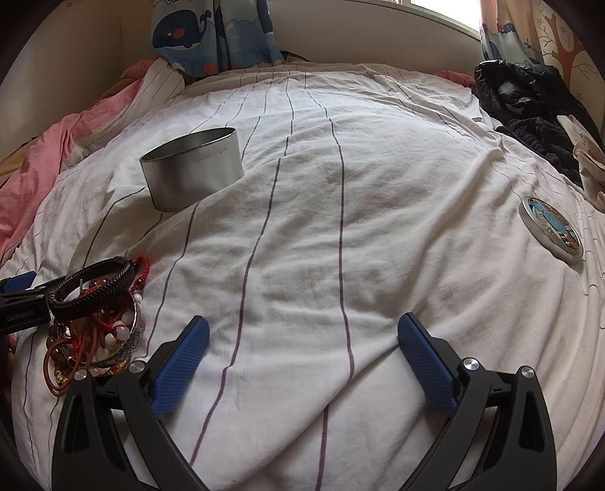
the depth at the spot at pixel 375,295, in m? Somewhere near 0.119 m.
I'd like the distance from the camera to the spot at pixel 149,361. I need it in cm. Around 6.9 cm.
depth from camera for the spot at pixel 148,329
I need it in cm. About 10.6 cm.
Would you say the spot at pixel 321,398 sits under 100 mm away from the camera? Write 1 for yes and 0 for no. 1
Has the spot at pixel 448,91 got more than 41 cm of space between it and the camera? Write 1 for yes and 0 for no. 1
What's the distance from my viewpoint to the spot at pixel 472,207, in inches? That's 6.2 in.
